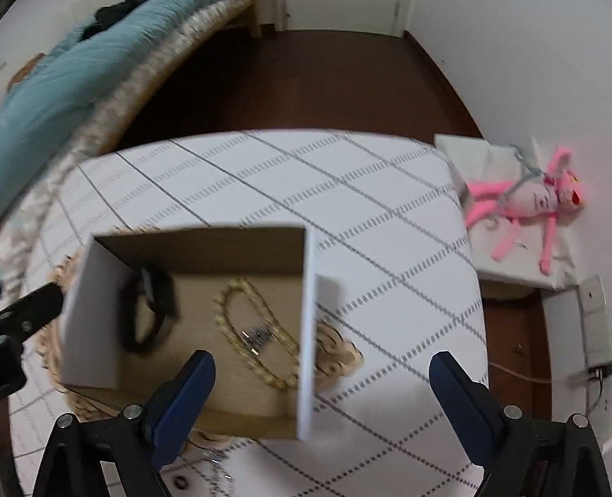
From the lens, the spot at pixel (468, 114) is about 93 centimetres away.
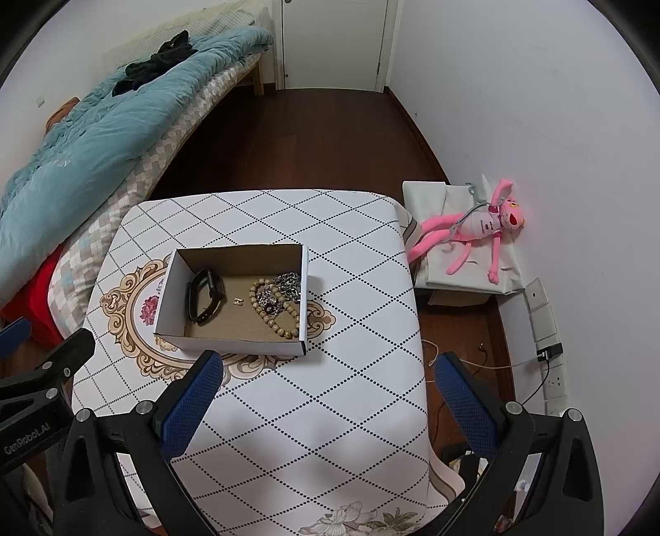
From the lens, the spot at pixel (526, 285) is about 59 centimetres away.
